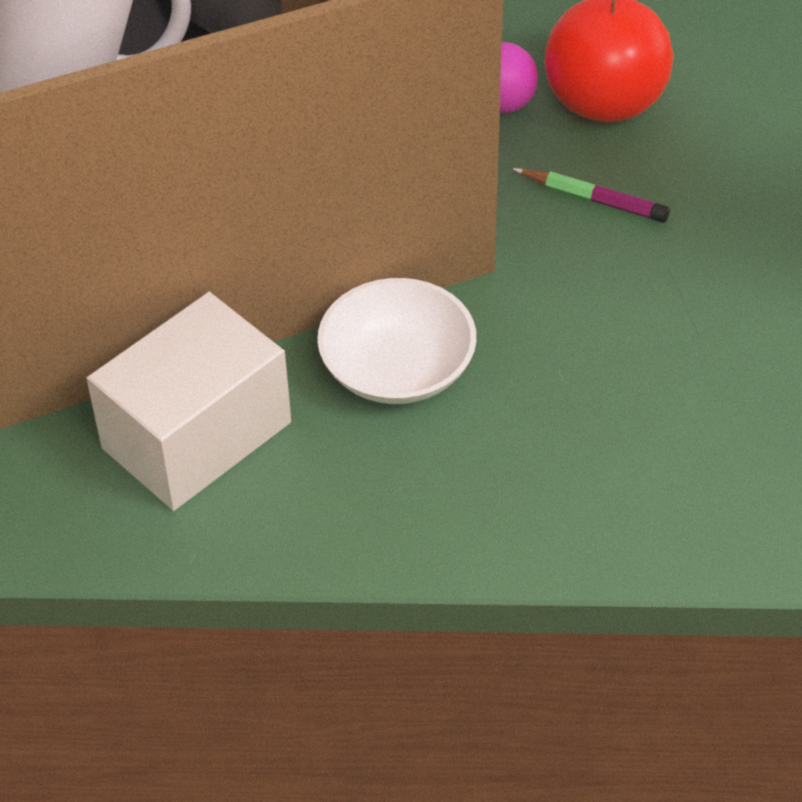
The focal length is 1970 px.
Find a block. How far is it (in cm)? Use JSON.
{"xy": [191, 399], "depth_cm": 99.4}
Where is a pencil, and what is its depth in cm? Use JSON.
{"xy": [599, 194], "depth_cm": 115.5}
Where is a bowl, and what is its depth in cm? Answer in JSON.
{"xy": [397, 340], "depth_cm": 109.2}
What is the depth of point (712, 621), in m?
0.99
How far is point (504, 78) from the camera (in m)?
1.18
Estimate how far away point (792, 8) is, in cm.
127.0
